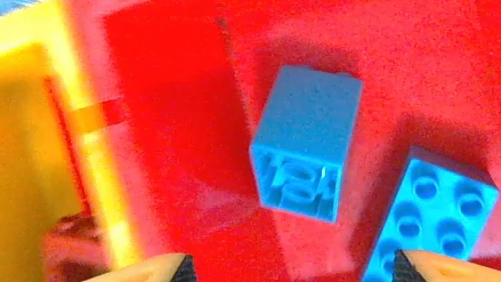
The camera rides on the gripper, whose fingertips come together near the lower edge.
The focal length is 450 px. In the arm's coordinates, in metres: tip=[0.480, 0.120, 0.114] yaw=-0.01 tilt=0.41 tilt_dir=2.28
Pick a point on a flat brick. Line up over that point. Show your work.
Flat brick: pixel (429, 223)
Where the gripper would land: (341, 183)
Offset right in the picture ≈ 0.029 m
Offset up in the picture ≈ -0.018 m
Picture right, in the arm's axes = (cos(yaw), sin(yaw)) = (cos(-0.01), sin(-0.01)) = (1.000, -0.010)
Picture up, in the arm's axes = (-sin(yaw), cos(yaw)) = (0.010, 1.000)
Move = offset right × picture right + offset up × picture up = 0.029 × (1.000, -0.010) + (-0.018) × (0.010, 1.000) = (0.029, -0.018) m
Target = tip + move = (0.480, 0.120) + (0.029, -0.018) = (0.509, 0.102) m
Length of the move = √(0.029² + (-0.018)²) = 0.034 m
Lined up already (within 0.02 m)? 0.034 ≥ 0.02, so no
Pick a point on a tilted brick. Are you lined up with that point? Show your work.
Tilted brick: pixel (309, 143)
Where the gripper would land: (341, 183)
Offset right in the picture ≈ -0.010 m
Offset up in the picture ≈ 0.014 m
Picture right, in the arm's axes = (cos(yaw), sin(yaw)) = (cos(-0.01), sin(-0.01)) = (1.000, -0.010)
Picture up, in the arm's axes = (-sin(yaw), cos(yaw)) = (0.010, 1.000)
Move = offset right × picture right + offset up × picture up = -0.010 × (1.000, -0.010) + 0.014 × (0.010, 1.000) = (-0.010, 0.014) m
Target = tip + move = (0.480, 0.120) + (-0.010, 0.014) = (0.470, 0.134) m
Length of the move = √((-0.010)² + 0.014²) = 0.017 m
Lined up (within 0.02 m)? 0.017 < 0.02, so yes
